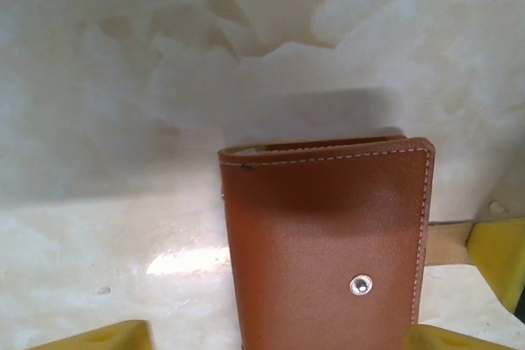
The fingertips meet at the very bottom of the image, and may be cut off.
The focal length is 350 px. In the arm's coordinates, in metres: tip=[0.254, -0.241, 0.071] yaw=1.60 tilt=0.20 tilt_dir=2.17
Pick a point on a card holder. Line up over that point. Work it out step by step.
Card holder: pixel (324, 272)
Where the gripper would land: (260, 271)
Offset right in the image ≈ 0.024 m
Offset up in the image ≈ -0.002 m
Image right, in the arm's axes = (cos(yaw), sin(yaw)) = (cos(1.60), sin(1.60)) = (-0.029, 1.000)
Image up, in the arm's axes = (-sin(yaw), cos(yaw)) = (-1.000, -0.029)
Move = offset right * image right + offset up * image up = 0.024 * (-0.029, 1.000) + (-0.002) * (-1.000, -0.029) = (0.001, 0.024) m
Goal = tip + move = (0.254, -0.241) + (0.001, 0.024) = (0.255, -0.217) m
Distance to move = sqrt(0.001^2 + 0.024^2) = 0.024 m
Lined up already (within 0.02 m)? 0.024 >= 0.02, so no
